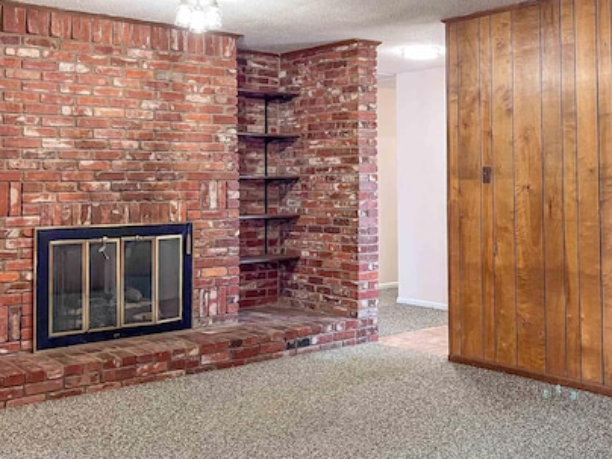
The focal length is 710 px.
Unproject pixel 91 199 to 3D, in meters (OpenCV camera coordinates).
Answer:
(-1.34, -0.19, 4.64)

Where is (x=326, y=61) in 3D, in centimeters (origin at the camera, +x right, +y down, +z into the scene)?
(16, -132, 561)

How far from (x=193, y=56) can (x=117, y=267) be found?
1.53m

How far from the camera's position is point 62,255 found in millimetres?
4529

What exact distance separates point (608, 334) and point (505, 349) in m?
0.70

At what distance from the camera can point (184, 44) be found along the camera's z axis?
4.97 meters

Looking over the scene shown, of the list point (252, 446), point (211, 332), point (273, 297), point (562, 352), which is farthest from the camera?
point (273, 297)

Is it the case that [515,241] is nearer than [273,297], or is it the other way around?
[515,241]

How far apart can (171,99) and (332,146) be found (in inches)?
51.4

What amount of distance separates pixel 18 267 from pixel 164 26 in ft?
5.94

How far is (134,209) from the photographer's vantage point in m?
4.79

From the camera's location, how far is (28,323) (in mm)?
4434

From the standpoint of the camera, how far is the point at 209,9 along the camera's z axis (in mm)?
3851

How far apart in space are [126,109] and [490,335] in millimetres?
2753

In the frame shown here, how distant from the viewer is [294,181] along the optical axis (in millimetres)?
5942

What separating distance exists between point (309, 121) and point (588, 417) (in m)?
3.25

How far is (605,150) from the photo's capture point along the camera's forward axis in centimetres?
376

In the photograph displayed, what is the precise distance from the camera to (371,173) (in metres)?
5.45

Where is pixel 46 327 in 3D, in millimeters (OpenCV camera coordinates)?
(-1555, 591, 4465)

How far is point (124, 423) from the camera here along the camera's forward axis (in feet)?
11.8

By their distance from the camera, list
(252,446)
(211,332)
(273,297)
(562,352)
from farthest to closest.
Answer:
(273,297)
(211,332)
(562,352)
(252,446)

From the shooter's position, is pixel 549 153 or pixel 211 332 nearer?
pixel 549 153

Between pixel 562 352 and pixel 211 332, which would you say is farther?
pixel 211 332
